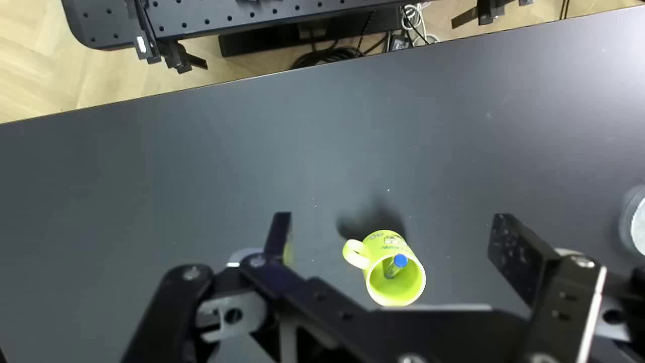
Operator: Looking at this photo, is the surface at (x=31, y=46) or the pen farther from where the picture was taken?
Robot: the surface at (x=31, y=46)
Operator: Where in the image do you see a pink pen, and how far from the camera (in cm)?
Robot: I don't see a pink pen.
